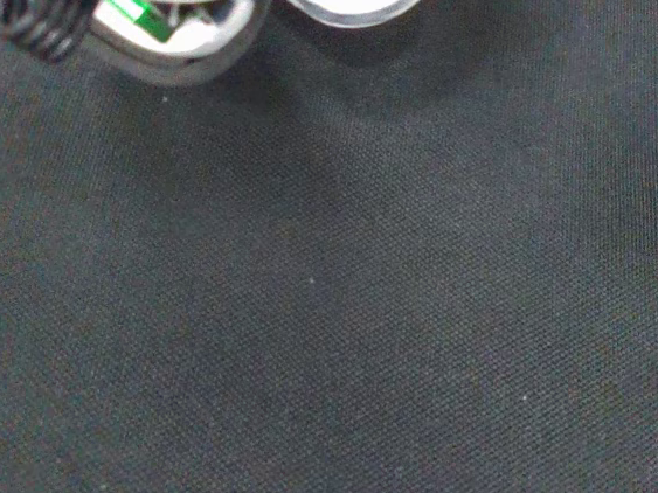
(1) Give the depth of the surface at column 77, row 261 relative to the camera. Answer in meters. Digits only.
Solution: 0.12
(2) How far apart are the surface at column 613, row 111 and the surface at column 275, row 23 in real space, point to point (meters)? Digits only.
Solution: 0.07
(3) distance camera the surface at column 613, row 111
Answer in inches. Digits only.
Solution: 5
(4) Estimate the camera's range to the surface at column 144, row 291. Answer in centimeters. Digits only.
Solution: 11
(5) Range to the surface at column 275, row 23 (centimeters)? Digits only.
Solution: 14
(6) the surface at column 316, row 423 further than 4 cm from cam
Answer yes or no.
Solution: Yes
